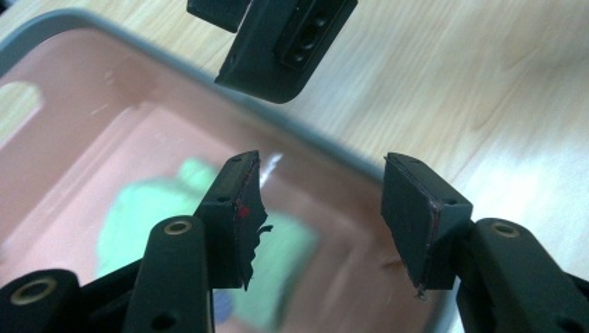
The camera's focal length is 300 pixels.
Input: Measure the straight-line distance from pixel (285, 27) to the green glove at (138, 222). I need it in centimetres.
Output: 14.1
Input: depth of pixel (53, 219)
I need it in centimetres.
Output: 22.7
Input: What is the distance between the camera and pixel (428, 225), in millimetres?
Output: 74
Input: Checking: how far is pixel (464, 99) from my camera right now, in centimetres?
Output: 22.1
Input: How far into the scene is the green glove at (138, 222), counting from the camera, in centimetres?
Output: 16.7
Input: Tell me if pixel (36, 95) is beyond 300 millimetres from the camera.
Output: no
